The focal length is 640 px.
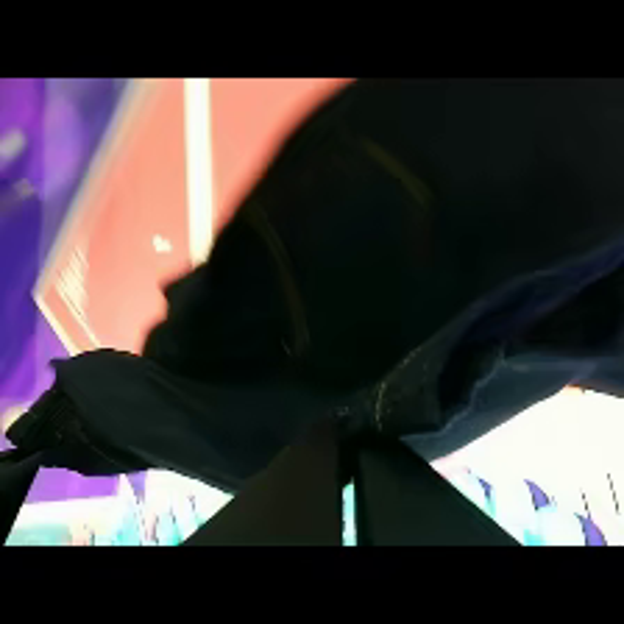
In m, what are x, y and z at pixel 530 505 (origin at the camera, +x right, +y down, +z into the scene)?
(0.155, 0.096, 0.384)

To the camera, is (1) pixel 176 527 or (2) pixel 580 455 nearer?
(2) pixel 580 455

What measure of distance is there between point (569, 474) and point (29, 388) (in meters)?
0.555

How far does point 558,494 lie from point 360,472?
0.958 feet

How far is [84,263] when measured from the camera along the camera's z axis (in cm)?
66.4

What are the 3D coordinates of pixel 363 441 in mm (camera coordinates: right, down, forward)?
(20, 21, 141)

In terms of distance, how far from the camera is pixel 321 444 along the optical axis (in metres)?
0.138

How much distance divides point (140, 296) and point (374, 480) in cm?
51.0

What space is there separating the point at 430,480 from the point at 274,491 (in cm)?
3.0

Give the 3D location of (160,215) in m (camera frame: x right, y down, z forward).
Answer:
(-0.105, -0.122, 0.595)

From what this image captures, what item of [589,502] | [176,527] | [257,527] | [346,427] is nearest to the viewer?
[257,527]

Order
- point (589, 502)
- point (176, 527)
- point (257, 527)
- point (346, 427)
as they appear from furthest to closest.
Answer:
point (176, 527) → point (589, 502) → point (346, 427) → point (257, 527)

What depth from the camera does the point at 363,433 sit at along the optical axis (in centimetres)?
14.4

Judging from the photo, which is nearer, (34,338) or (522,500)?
(522,500)

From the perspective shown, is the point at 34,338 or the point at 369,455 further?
the point at 34,338

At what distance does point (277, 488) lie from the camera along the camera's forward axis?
117 millimetres

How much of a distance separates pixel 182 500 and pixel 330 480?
453 mm

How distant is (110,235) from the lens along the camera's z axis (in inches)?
25.27

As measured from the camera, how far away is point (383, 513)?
0.112m

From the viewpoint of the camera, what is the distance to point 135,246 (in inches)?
24.31

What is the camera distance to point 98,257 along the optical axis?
2.136ft

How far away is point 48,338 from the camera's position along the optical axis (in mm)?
690

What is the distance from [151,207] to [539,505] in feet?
1.374
